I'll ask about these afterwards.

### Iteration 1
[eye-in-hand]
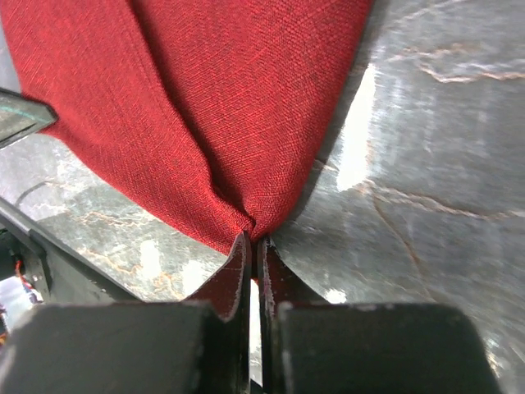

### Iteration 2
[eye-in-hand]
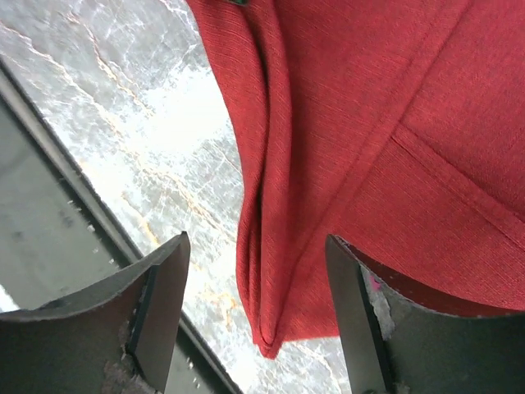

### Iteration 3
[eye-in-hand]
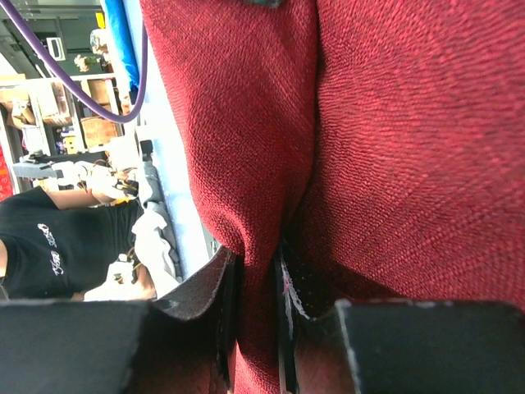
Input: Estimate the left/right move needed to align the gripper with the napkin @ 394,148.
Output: Right 3.3 cm.
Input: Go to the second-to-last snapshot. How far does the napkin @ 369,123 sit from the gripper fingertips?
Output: 9.9 cm.
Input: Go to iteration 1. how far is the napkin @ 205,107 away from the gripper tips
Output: 6.6 cm.
